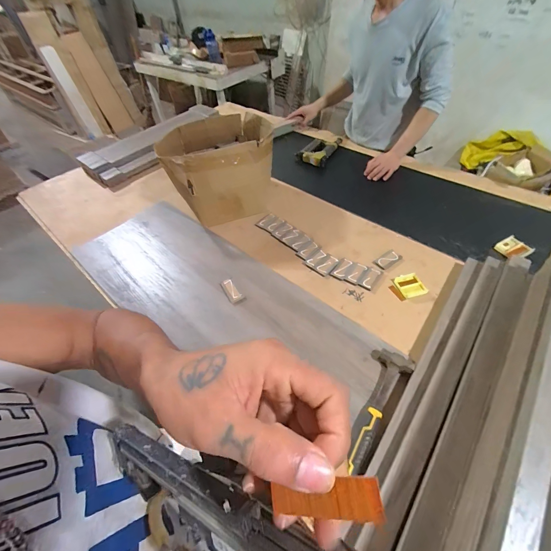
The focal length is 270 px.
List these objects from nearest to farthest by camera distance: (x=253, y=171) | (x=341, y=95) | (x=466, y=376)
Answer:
(x=466, y=376), (x=253, y=171), (x=341, y=95)

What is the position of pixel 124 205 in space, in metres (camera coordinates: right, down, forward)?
(-0.625, -0.287, 1.121)

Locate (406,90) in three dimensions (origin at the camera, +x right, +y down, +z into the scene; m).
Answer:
(0.499, -0.705, 1.033)

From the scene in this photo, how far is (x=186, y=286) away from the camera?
801 mm

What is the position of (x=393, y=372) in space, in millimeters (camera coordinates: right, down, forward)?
(254, 208, 583)

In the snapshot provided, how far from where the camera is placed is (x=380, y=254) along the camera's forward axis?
838mm

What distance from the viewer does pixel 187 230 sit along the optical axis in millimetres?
942

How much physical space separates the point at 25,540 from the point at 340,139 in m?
1.449

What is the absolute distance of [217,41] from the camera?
2168mm

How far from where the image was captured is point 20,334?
0.258m

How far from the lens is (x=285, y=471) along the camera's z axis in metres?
0.121

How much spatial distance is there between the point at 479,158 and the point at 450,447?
95.34 inches

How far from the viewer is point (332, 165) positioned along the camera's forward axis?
1.155 m

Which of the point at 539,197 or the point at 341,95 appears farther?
the point at 341,95

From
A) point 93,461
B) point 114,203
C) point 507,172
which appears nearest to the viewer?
point 93,461

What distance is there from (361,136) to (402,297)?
0.835 meters

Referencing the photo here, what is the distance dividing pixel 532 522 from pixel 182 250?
0.896 m

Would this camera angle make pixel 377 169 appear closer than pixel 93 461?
No

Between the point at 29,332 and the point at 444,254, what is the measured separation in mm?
946

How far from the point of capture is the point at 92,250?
0.926 meters

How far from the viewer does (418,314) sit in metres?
0.697

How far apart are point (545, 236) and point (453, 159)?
1.693m

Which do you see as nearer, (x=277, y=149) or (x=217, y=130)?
(x=217, y=130)
